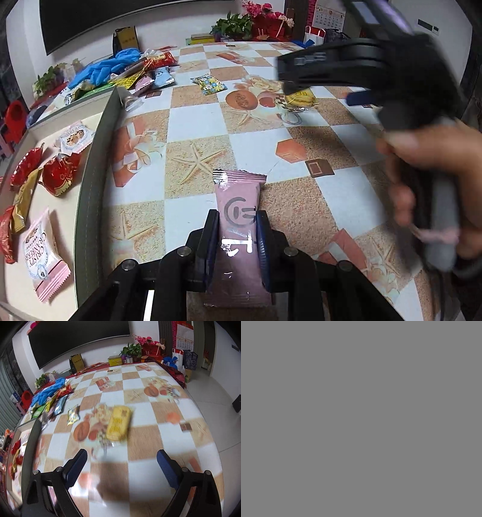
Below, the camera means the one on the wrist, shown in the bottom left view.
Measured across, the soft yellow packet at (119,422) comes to 3.9 centimetres.
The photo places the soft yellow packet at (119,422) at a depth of 16.9 centimetres.
